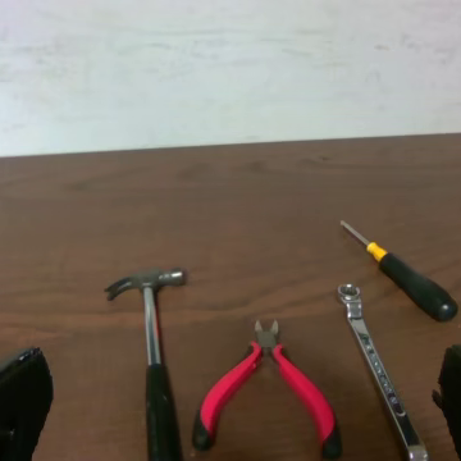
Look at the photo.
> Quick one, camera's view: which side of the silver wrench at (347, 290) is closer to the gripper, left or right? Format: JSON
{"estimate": "left"}
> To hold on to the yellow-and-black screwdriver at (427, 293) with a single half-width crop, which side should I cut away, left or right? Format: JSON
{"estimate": "left"}
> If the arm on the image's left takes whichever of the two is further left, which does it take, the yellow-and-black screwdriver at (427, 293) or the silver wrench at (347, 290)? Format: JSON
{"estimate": "the silver wrench"}
